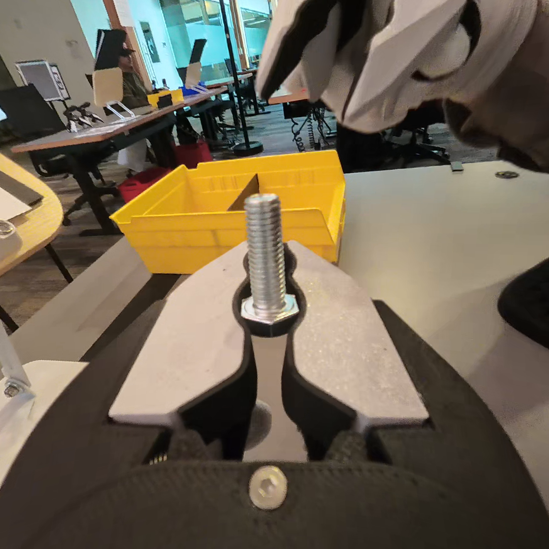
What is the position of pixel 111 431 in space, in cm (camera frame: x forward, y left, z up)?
(6.0, 3.2, -3.1)

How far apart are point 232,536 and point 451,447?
4.2cm

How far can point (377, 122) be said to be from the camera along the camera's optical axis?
168mm

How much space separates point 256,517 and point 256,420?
23.0 centimetres

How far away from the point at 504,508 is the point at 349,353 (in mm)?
37

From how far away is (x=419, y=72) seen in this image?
0.144 m

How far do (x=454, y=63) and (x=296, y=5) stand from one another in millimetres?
75

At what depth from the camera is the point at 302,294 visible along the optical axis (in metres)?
0.096

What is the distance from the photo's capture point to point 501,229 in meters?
0.426

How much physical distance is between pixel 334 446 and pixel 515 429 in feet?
0.806

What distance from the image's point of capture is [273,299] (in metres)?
0.087

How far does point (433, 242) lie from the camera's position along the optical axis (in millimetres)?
427

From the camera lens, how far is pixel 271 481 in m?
0.051

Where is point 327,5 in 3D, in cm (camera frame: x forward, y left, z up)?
(13.4, -2.3, 11.6)

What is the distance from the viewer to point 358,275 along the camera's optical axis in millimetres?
394

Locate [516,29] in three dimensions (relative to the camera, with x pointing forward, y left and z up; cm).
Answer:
(20.6, -15.9, 16.1)

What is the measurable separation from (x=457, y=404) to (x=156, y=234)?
405 millimetres

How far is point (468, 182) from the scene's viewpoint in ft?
1.823
